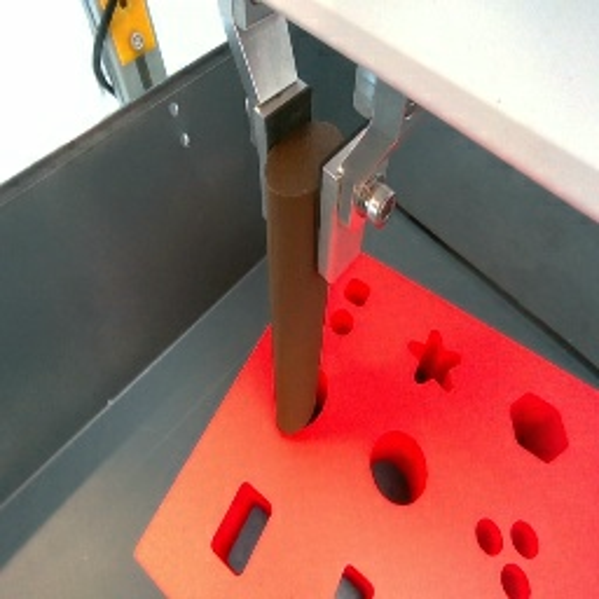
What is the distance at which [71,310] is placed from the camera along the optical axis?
27.0 cm

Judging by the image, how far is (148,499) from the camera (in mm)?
277

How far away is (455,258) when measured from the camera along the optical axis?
36.3 cm

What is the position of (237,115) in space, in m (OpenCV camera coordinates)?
(-0.047, -0.117, 0.309)

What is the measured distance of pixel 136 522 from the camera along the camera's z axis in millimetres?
270

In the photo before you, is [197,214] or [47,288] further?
[197,214]

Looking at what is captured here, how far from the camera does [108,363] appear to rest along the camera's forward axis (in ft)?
0.989

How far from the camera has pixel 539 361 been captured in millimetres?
257

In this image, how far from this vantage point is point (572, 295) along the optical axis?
1.006 feet

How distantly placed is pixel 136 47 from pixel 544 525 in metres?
0.373

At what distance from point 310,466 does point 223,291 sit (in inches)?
6.68

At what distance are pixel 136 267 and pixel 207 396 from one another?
0.324 feet

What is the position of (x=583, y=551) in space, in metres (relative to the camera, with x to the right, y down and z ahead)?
(0.165, 0.107, 0.205)

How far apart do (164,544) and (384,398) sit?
0.510 feet

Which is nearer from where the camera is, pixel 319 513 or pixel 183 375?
pixel 319 513

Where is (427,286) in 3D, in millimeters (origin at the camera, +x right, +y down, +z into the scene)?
(129, -9, 350)

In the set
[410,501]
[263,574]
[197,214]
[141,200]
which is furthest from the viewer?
[197,214]

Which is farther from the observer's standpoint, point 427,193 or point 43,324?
point 427,193

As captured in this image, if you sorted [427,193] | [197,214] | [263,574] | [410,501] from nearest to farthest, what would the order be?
1. [263,574]
2. [410,501]
3. [197,214]
4. [427,193]

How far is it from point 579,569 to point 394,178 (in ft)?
0.954

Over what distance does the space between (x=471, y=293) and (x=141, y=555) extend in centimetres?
31.3

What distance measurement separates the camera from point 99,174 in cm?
25.5

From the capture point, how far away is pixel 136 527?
268 millimetres
